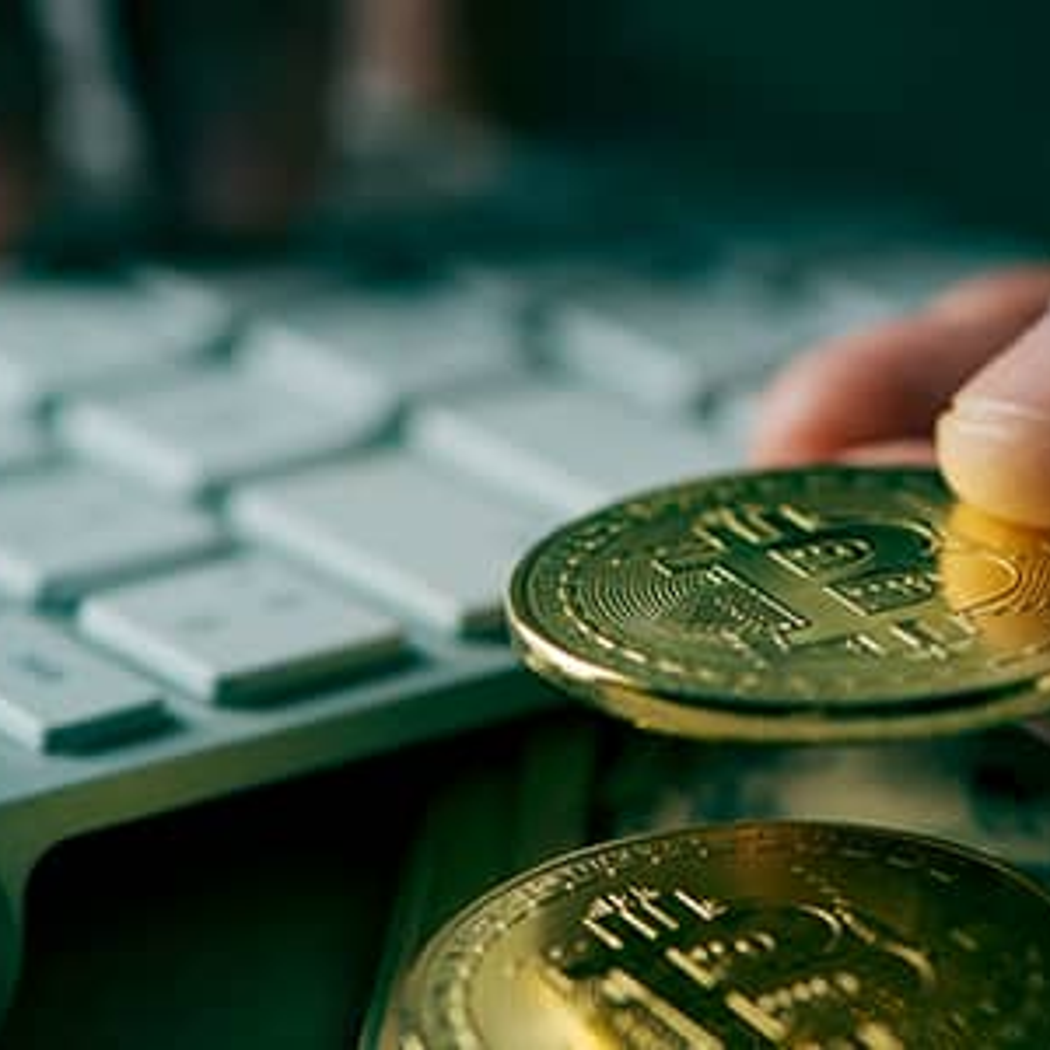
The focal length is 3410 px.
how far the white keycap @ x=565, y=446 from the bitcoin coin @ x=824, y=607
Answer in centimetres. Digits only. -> 6.4
